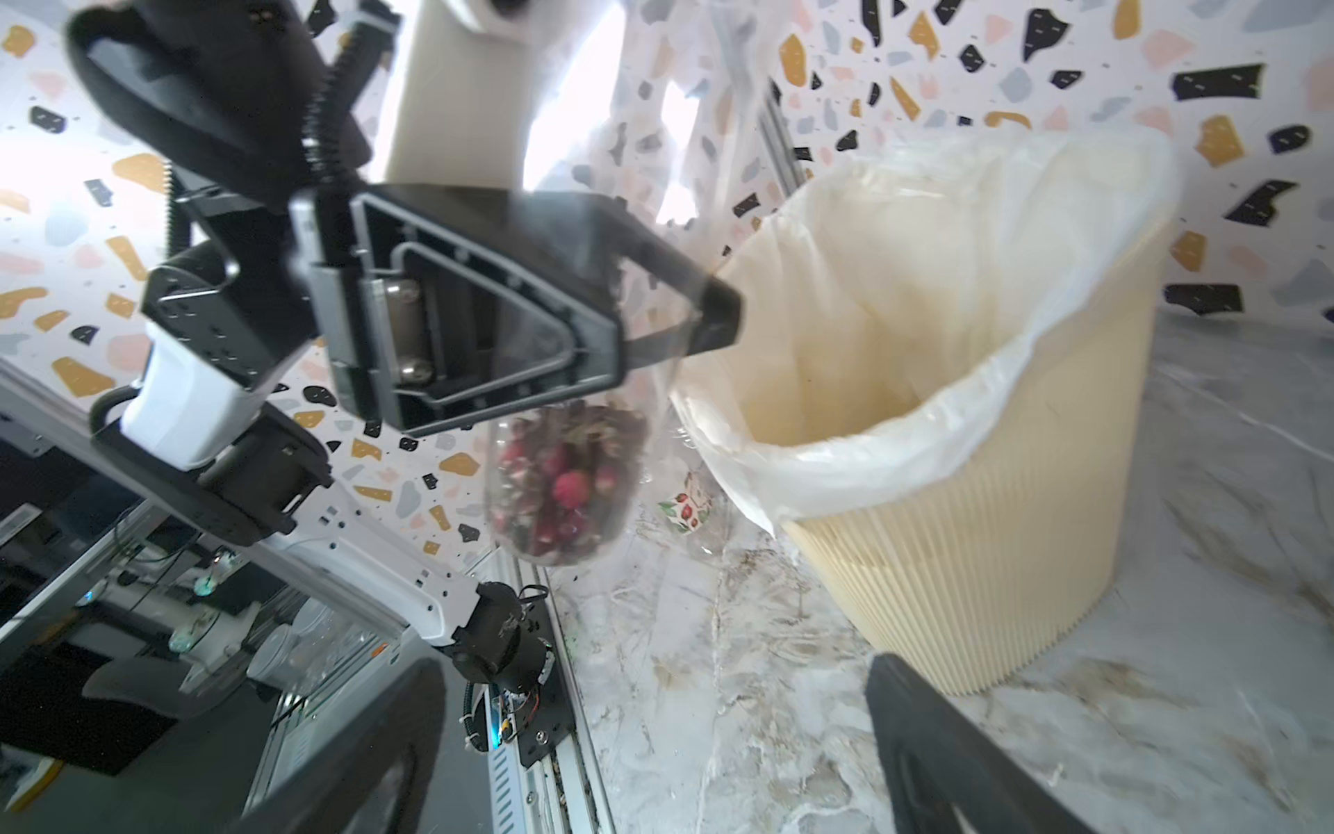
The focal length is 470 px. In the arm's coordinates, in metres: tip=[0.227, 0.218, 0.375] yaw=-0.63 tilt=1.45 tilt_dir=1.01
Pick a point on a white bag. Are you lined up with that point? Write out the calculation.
White bag: pixel (938, 250)
Going straight down, the gripper lands: below the picture
Gap right in the picture ≈ 0.177 m
Gap up in the picture ≈ 0.309 m
Picture right, in the arm's axes = (cos(yaw), sin(yaw)) = (cos(-0.63), sin(-0.63)) = (0.808, -0.589)
Picture up, in the arm's axes = (-sin(yaw), cos(yaw)) = (0.589, 0.808)
Move = gap right × picture right + gap up × picture up = 0.177 × (0.808, -0.589) + 0.309 × (0.589, 0.808) = (0.325, 0.145) m
New position = tip + move = (0.227, 0.218) + (0.325, 0.145) = (0.552, 0.363) m
Distance to move = √(0.325² + 0.145²) = 0.356 m
Lined up (within 0.02 m)? 0.356 ≥ 0.02, so no
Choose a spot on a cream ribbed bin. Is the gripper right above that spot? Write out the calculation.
Cream ribbed bin: pixel (966, 571)
Going straight down, the gripper lands: below the picture
Gap right in the picture ≈ 0.089 m
Gap up in the picture ≈ 0.119 m
Picture right, in the arm's axes = (cos(yaw), sin(yaw)) = (cos(-0.63), sin(-0.63)) = (0.808, -0.589)
Picture up, in the arm's axes = (-sin(yaw), cos(yaw)) = (0.589, 0.808)
Move = gap right × picture right + gap up × picture up = 0.089 × (0.808, -0.589) + 0.119 × (0.589, 0.808) = (0.142, 0.044) m
New position = tip + move = (0.227, 0.218) + (0.142, 0.044) = (0.369, 0.262) m
Distance to move = √(0.142² + 0.044²) = 0.149 m
Lined up (within 0.02 m)? 0.149 ≥ 0.02, so no
